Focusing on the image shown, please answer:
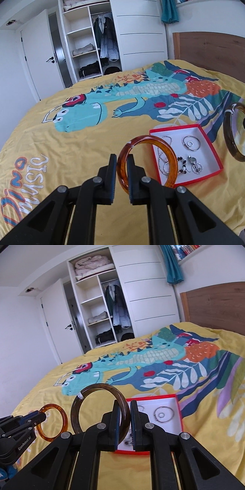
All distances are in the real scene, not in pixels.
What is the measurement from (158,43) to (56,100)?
5.021 feet

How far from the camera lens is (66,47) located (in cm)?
113.9

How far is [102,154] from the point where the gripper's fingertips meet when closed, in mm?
276

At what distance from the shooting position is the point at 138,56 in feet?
4.663

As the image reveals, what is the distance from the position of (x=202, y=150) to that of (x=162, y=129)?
16.8cm

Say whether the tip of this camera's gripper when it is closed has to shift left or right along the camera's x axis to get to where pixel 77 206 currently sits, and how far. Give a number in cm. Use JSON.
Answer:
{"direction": "left", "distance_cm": 2.3}

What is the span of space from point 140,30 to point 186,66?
90.8 cm

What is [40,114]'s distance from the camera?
2.494ft

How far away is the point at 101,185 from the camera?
0.232 feet

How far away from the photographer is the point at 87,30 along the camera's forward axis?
1.221 meters

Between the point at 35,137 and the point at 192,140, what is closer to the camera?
the point at 192,140

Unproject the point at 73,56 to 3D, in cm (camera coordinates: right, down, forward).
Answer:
(-69.9, -95.2, 135.4)

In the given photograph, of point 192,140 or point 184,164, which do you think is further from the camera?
point 192,140

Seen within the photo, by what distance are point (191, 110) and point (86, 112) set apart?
21.94 inches

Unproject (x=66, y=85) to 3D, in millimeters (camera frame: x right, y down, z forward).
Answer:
(-953, -641, 1758)

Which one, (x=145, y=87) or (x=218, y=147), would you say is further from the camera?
(x=145, y=87)

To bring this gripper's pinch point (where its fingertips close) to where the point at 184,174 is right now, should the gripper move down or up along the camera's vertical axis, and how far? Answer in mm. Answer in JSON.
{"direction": "down", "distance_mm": 108}

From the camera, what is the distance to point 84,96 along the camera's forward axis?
0.820 metres

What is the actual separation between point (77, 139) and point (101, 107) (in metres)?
0.252

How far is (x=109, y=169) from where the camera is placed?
0.089 metres

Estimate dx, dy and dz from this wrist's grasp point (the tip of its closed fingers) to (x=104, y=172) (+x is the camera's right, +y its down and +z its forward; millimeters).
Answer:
(-14, 1, -42)

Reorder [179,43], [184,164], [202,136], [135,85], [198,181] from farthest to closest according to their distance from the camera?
[179,43]
[135,85]
[202,136]
[184,164]
[198,181]

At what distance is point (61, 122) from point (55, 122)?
0.052 meters

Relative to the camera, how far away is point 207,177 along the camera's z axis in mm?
229

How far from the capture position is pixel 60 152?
0.415 meters

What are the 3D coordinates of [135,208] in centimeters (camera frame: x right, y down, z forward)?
(3.3, 21.3, 22.7)

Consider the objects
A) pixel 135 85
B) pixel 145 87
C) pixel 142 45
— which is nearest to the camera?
pixel 145 87
